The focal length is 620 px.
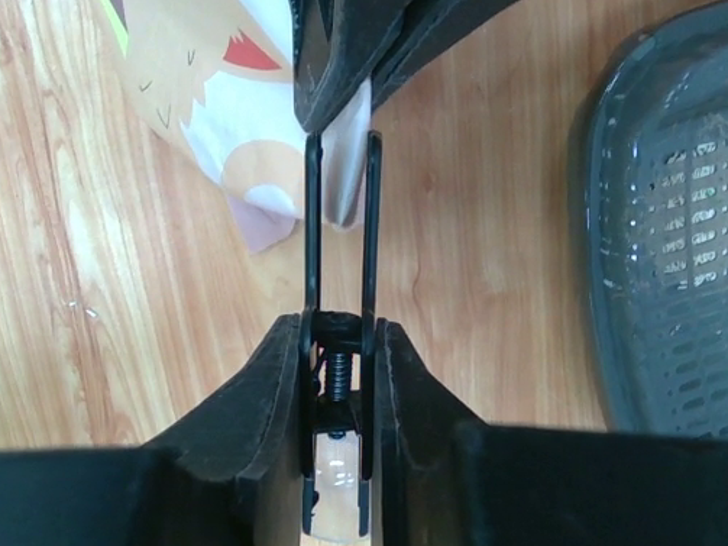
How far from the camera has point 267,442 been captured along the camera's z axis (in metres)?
0.07

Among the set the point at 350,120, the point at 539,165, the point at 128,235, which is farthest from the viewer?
the point at 539,165

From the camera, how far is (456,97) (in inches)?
12.89

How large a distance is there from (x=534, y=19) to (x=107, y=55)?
0.22 meters

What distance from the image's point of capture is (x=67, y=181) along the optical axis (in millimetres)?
310

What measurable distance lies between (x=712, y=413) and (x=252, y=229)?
0.25 m

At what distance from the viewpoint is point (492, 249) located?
0.35 metres

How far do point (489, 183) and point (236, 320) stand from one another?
0.16m

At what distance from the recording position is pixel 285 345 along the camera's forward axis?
0.390 feet

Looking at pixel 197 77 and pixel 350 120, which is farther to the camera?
pixel 197 77

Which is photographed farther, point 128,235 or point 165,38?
point 128,235

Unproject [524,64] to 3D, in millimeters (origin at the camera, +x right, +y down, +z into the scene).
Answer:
(85, -110, 328)

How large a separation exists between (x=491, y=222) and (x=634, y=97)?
103 mm

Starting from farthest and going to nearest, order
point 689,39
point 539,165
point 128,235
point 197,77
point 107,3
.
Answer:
point 539,165 → point 128,235 → point 689,39 → point 107,3 → point 197,77

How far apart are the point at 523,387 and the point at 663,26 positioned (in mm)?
208

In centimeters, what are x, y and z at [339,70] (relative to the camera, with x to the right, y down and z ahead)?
(-0.5, -4.1, 12.5)

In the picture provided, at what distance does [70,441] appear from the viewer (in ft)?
1.14

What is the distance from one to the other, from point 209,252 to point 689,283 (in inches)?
9.32

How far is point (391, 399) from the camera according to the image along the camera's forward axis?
0.09 m

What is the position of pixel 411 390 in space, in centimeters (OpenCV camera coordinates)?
(0.7, 1.8, 9.6)

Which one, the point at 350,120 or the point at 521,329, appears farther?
the point at 521,329

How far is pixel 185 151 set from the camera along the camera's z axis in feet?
0.71

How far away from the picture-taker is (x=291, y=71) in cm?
17.2
